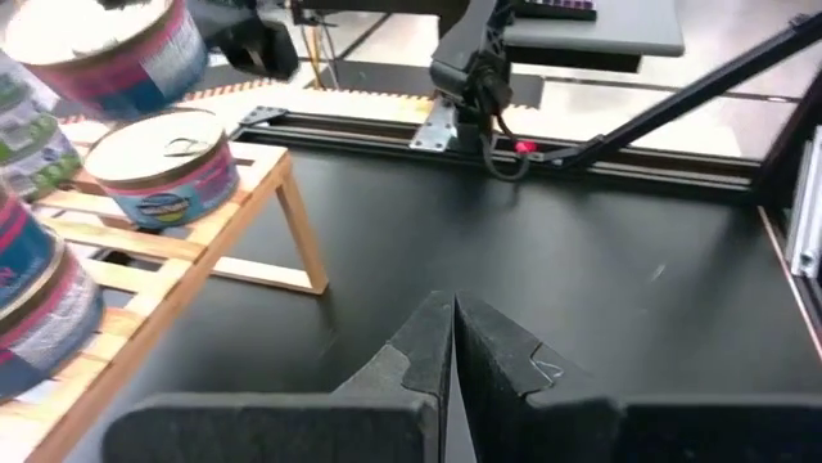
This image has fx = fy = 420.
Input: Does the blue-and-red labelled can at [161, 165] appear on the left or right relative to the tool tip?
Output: left
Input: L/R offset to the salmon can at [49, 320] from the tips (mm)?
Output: left 179 millimeters
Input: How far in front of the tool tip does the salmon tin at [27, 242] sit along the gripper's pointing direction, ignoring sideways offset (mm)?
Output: approximately 73 millimeters
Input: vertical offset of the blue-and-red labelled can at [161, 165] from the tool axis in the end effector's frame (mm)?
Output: up 11 millimeters
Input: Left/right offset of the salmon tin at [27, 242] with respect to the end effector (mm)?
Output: left 182 millimeters
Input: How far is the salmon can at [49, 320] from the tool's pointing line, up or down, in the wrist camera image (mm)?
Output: down 47 millimeters
